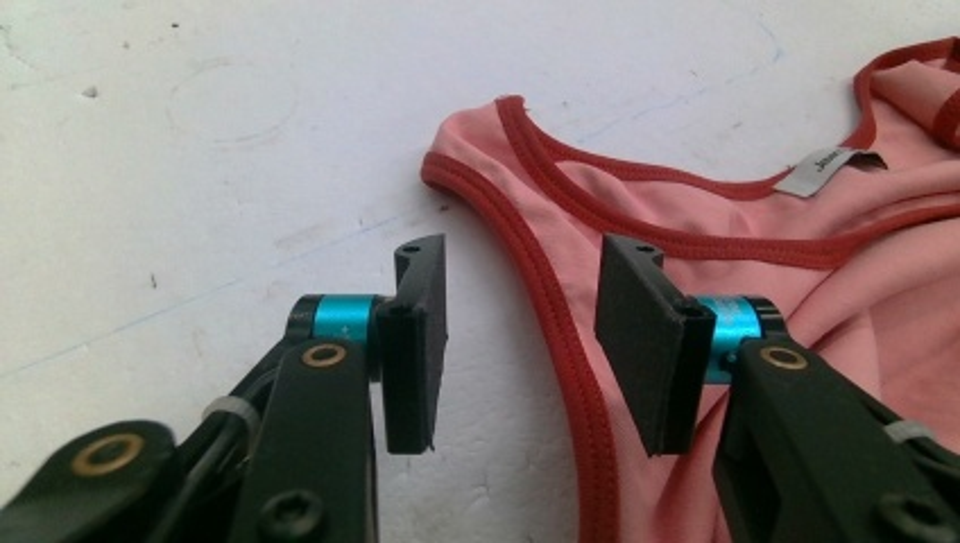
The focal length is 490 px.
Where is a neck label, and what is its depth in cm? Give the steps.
Location: (827, 170)
Opposite edges: (775, 189), (875, 151)
Size in the image = √((875 − 775)² + (189 − 151)²) = 107 px
Actual size ≈ 4.5 cm
Distance = focal length × actual size / size in the image = 490 × 4.5 / 107 = 20.6 cm
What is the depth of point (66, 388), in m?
0.130
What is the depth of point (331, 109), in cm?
20.2
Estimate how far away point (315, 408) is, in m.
0.061
